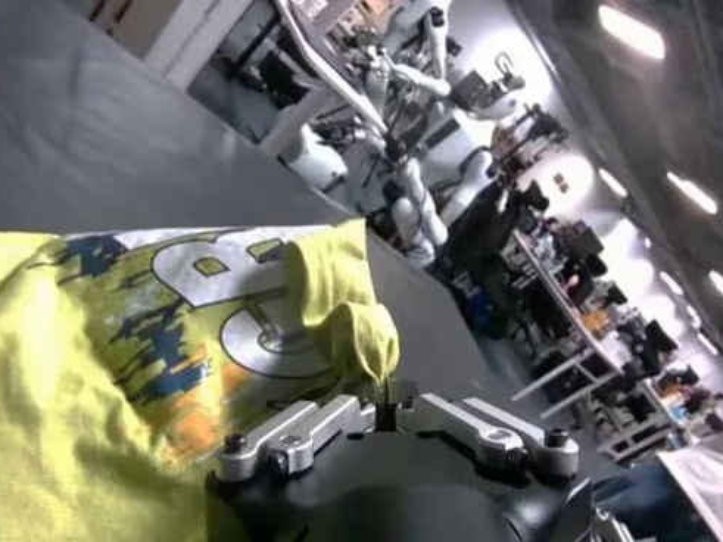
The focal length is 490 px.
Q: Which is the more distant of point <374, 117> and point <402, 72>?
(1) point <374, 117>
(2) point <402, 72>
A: 2
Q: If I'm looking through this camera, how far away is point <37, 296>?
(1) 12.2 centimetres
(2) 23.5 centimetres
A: 2
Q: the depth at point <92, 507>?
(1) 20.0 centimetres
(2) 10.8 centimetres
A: 1
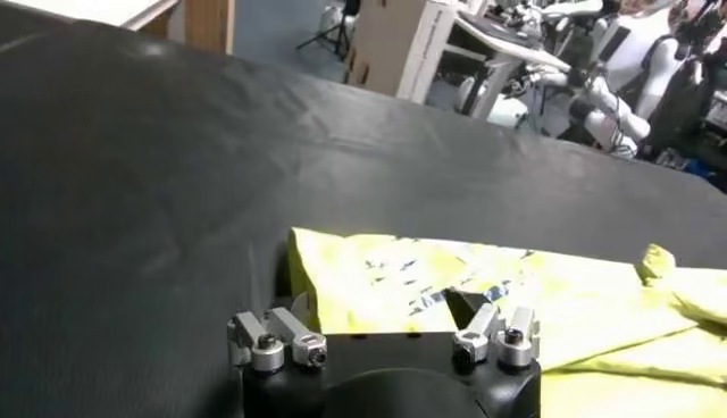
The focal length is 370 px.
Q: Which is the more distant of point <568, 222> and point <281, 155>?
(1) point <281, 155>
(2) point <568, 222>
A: 2
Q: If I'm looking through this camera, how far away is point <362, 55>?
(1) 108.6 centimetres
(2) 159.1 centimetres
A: 2
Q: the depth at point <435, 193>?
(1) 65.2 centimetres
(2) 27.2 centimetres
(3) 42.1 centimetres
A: 3
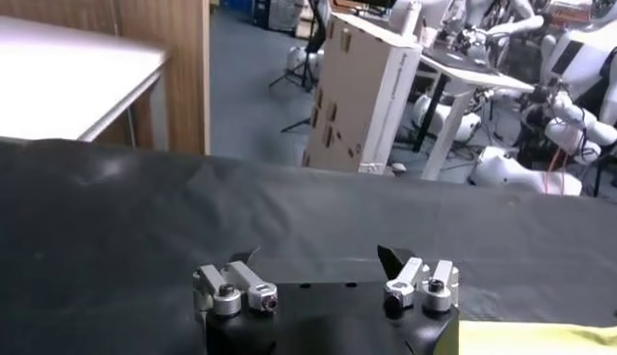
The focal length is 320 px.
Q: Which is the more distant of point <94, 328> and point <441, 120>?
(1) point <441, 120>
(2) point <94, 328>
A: 1
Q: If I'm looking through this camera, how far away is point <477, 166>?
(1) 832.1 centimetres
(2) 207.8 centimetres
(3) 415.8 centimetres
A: 2
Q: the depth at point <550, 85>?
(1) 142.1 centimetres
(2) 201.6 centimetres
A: 1
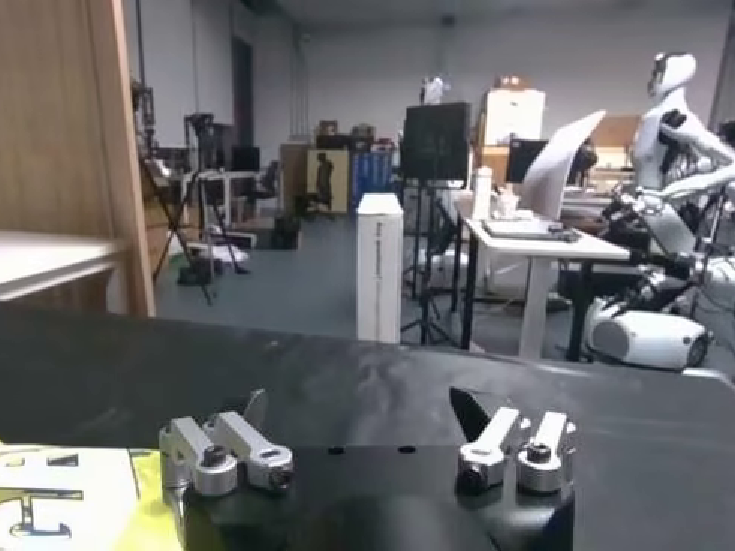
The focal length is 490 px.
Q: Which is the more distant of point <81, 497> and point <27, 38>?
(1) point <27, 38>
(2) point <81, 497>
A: 1
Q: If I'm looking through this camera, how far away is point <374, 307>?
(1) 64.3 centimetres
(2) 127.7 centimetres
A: 2
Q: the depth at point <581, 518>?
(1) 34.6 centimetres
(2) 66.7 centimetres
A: 1
